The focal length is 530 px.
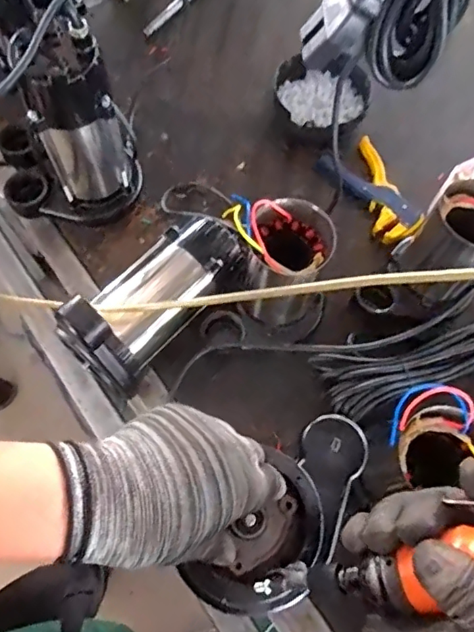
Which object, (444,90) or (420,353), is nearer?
(420,353)

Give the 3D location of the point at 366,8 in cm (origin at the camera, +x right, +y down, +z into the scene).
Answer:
(6.0, -14.2, 24.4)

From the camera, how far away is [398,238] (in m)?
0.73

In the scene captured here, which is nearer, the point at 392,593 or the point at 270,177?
the point at 392,593

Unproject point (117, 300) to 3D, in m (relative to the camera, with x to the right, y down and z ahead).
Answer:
(-0.139, -0.018, 0.610)

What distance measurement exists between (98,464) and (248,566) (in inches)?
6.21

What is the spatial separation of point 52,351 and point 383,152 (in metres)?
0.56

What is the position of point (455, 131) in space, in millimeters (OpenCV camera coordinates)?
(340, -287, 823)

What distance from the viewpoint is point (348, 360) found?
64.3 centimetres

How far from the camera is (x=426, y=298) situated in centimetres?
67.0

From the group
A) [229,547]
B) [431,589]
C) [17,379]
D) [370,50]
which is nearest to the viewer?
[431,589]

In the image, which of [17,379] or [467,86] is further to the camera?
[17,379]

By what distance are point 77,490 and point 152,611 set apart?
122.2 cm

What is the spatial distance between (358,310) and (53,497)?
48.5 cm

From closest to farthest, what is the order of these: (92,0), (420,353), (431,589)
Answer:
(431,589), (420,353), (92,0)

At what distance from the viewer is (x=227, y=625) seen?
0.57m

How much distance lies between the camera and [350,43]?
257mm

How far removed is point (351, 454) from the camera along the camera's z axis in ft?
1.37

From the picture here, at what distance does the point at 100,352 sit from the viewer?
542mm

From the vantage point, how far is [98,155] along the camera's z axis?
621 mm

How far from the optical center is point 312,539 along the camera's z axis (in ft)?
1.28

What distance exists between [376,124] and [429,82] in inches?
5.27

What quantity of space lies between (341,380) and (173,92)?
1.744 feet
